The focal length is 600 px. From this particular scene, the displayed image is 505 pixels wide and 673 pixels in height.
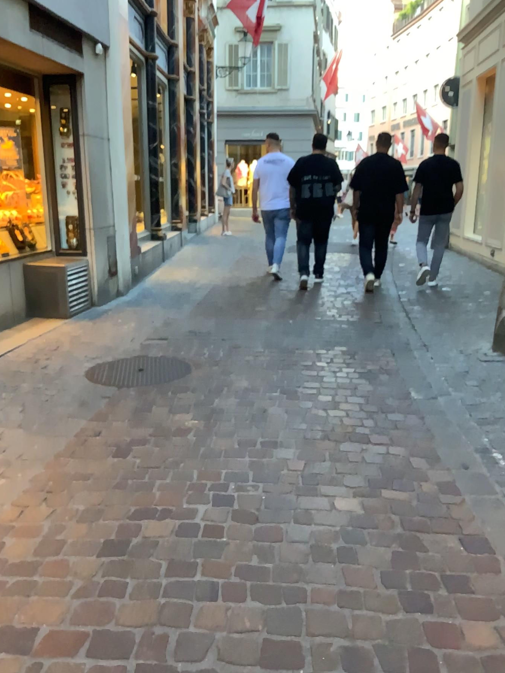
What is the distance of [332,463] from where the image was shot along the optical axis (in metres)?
2.71

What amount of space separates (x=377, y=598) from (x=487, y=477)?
40.4 inches

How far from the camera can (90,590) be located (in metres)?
1.86

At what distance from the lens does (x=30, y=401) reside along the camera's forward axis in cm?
349

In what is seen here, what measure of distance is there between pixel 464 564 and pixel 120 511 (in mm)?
1256

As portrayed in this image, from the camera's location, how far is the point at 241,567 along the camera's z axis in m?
1.98

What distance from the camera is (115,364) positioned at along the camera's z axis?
4185 mm

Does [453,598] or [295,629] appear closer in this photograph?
[295,629]

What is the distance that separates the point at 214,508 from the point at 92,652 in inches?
31.0

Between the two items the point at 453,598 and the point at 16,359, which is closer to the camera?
the point at 453,598

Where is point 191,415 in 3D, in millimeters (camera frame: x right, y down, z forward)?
(-327, 424, 3239)

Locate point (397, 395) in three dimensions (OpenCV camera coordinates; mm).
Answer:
(854, 351, 3568)

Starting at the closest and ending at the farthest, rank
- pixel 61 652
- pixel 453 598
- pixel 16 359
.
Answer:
1. pixel 61 652
2. pixel 453 598
3. pixel 16 359

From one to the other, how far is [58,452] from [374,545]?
1544 millimetres

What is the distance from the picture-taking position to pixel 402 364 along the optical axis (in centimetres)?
419

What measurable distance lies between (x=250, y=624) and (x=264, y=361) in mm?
2581

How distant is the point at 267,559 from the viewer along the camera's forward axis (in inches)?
79.7

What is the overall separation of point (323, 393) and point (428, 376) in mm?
813

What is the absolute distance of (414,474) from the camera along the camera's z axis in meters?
2.64

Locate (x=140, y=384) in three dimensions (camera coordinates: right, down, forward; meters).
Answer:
(-0.69, 0.30, 3.76)

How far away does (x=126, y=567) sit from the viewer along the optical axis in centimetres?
197

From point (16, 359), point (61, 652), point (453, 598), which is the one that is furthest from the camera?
point (16, 359)
